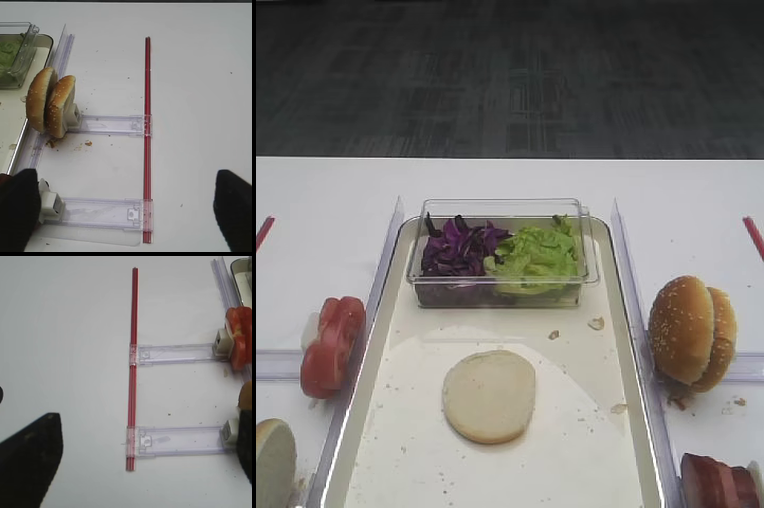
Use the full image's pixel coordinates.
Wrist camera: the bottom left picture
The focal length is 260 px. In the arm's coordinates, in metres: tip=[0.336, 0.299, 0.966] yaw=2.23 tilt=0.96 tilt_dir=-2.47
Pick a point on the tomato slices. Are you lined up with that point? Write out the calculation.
Tomato slices: pixel (243, 337)
Spot straight below the gripper: (152, 496)
Gap right in the picture ≈ 0.125 m
Gap up in the picture ≈ 0.181 m
Picture right, in the arm's axes = (cos(yaw), sin(yaw)) = (cos(2.23), sin(2.23)) = (-0.612, 0.790)
Picture up, in the arm's axes = (-sin(yaw), cos(yaw)) = (-0.790, -0.612)
Move = gap right * picture right + gap up * picture up = 0.125 * (-0.612, 0.790) + 0.181 * (-0.790, -0.612) = (-0.219, -0.012) m
New position = tip + move = (0.336, 0.299) + (-0.219, -0.012) = (0.117, 0.287) m
Length of the move = sqrt((-0.219)^2 + (-0.012)^2) = 0.219 m
Lined up (within 0.02 m)? 0.219 >= 0.02, so no
